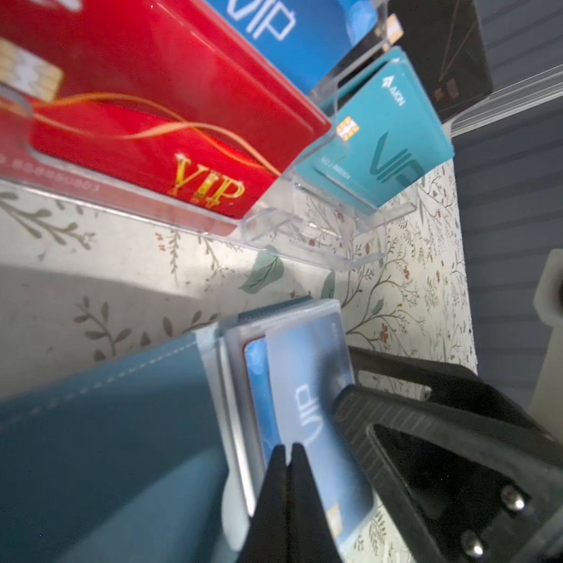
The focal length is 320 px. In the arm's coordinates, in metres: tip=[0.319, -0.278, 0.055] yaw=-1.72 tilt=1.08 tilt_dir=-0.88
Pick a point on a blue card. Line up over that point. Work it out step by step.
Blue card: at (303, 34)
Spot straight below the gripper: (239, 454)
Gap right in the picture ≈ -0.017 m (measured in the arm's xy plane; from this camera angle, the point appears right of the landing spot)
Gap up in the picture ≈ 0.121 m
Picture right, in the arm's axes = (cos(yaw), sin(yaw)) = (cos(-1.72), sin(-1.72)) = (-0.149, -0.989)
Picture up, in the arm's axes = (-sin(yaw), cos(yaw)) = (0.989, -0.149)
Move = gap right × picture right + gap up × picture up = -0.017 × (-0.149, -0.989) + 0.121 × (0.989, -0.149) = (0.122, -0.001) m
New position = tip + move = (0.319, -0.278) + (0.122, -0.001) = (0.441, -0.279) m
Length of the move = √(0.122² + (-0.001)²) = 0.122 m
Lined up before the move (within 0.02 m)? 0.122 ≥ 0.02, so no
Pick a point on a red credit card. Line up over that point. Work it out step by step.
Red credit card: at (159, 100)
Spot straight below the gripper: (239, 454)
Gap right in the picture ≈ -0.048 m
Gap up in the picture ≈ 0.089 m
Picture right, in the arm's axes = (cos(yaw), sin(yaw)) = (cos(-1.72), sin(-1.72)) = (-0.149, -0.989)
Picture up, in the arm's axes = (-sin(yaw), cos(yaw)) = (0.989, -0.149)
Move = gap right × picture right + gap up × picture up = -0.048 × (-0.149, -0.989) + 0.089 × (0.989, -0.149) = (0.095, 0.034) m
New position = tip + move = (0.319, -0.278) + (0.095, 0.034) = (0.414, -0.244) m
Length of the move = √(0.095² + 0.034²) = 0.101 m
Lined up before the move (within 0.02 m)? 0.101 ≥ 0.02, so no
